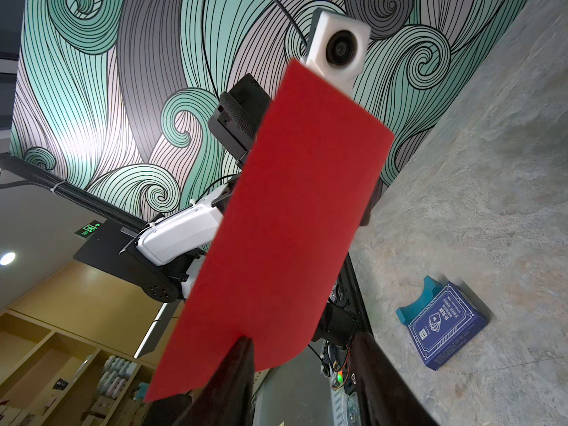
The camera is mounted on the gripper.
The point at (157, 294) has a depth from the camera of 0.43 m.
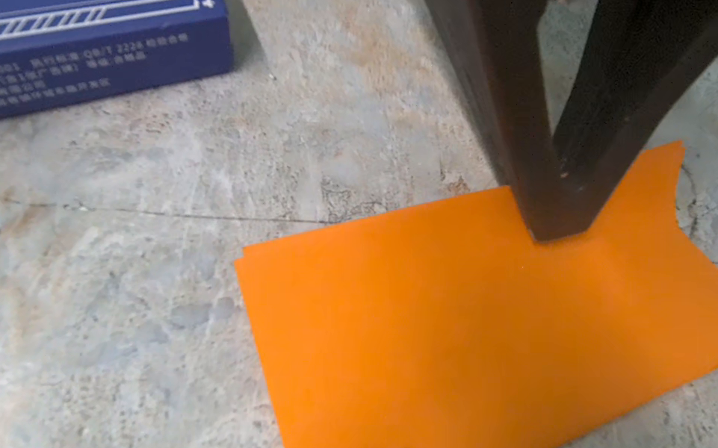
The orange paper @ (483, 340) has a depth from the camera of 0.11 m.
